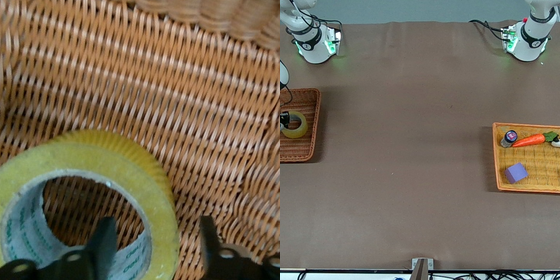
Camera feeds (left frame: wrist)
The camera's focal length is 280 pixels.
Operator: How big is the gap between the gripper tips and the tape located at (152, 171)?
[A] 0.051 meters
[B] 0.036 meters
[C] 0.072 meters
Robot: [B] 0.036 meters
